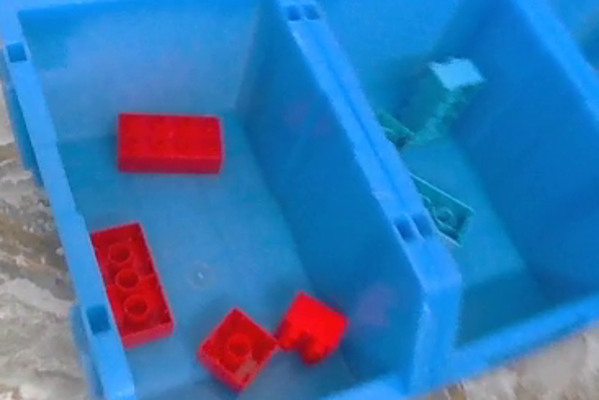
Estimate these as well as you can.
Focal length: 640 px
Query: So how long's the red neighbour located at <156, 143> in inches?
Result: Approximately 2.5 in
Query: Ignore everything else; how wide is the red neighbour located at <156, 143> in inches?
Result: Approximately 1.4 in
